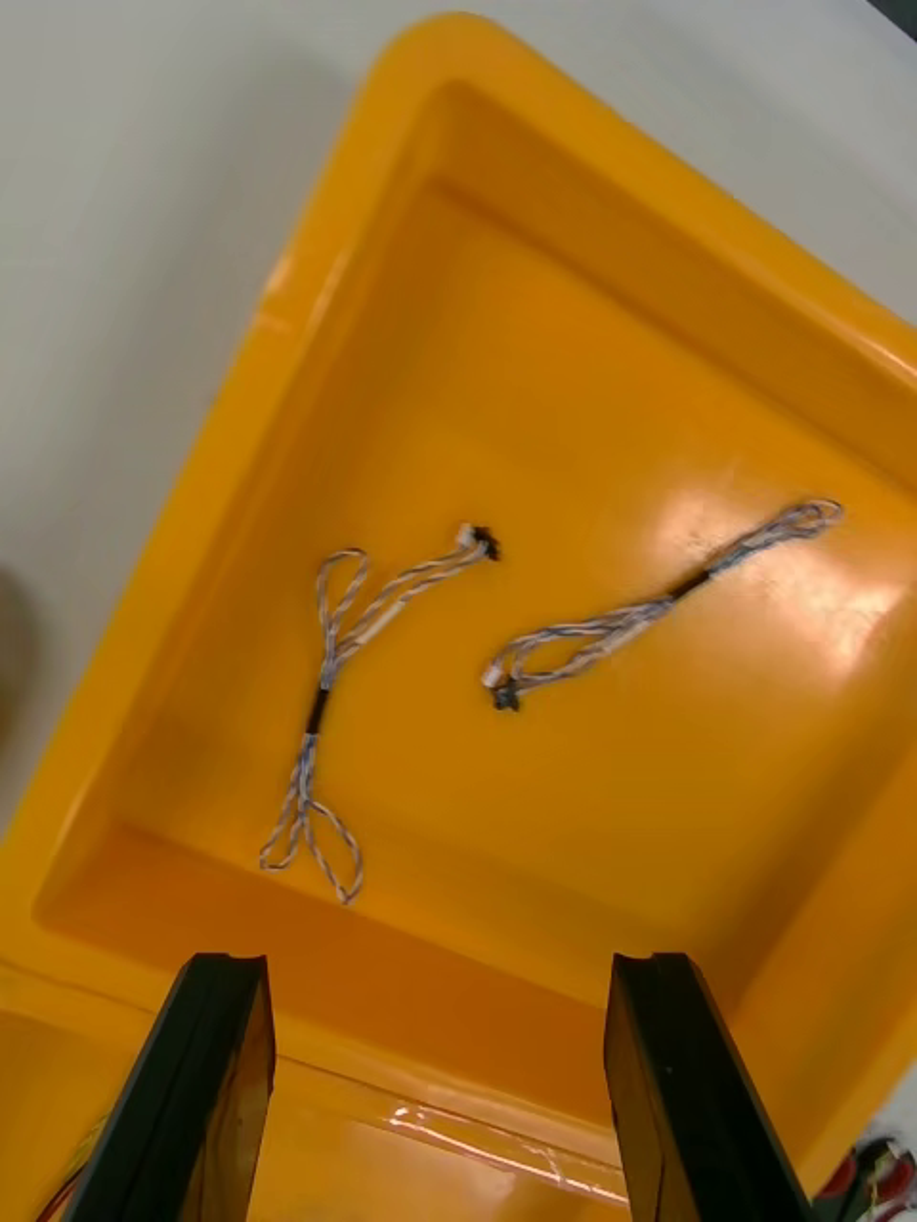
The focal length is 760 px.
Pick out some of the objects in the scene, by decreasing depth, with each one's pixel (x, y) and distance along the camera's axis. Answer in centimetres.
1. yellow plastic bin: [333, 1144], 34.6 cm
2. twisted wire cable bundle: [295, 825], 30.6 cm
3. twisted wire cable bundle: [507, 676], 30.2 cm
4. yellow plastic bin: [497, 300], 27.1 cm

